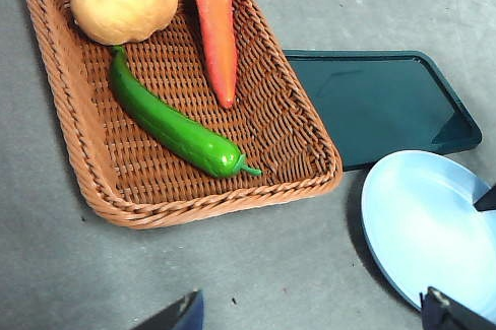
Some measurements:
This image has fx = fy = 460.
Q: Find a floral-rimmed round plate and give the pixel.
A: Not in frame
Q: Where in the image can you see any pepper?
A: (x=170, y=118)
Q: Are my fingertips within 48 centimetres of the wicker basket at (x=304, y=137)? True or false?
A: True
Q: fingertips to the plate at (x=449, y=236) under 50 centimetres? True or false?
A: True
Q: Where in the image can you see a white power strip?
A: White power strip not visible
